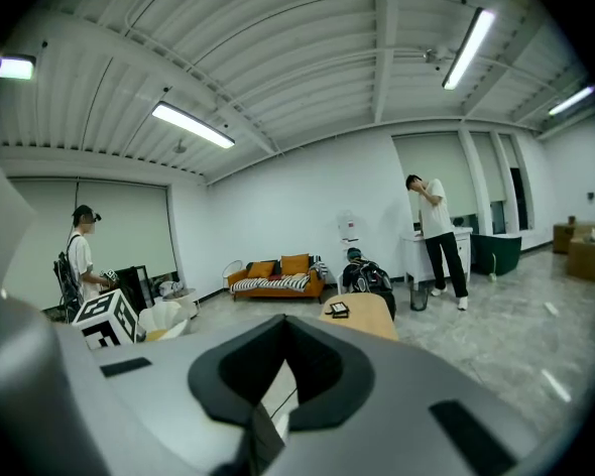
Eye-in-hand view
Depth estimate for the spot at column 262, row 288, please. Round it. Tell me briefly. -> I'd estimate 230 centimetres.
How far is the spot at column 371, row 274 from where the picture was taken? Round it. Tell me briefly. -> About 152 centimetres from the camera.
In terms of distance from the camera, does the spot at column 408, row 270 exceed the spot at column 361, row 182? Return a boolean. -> False
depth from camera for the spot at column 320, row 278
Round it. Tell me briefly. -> The depth is 209 centimetres.
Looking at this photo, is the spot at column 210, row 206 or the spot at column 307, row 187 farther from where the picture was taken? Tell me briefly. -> That would be the spot at column 210, row 206.
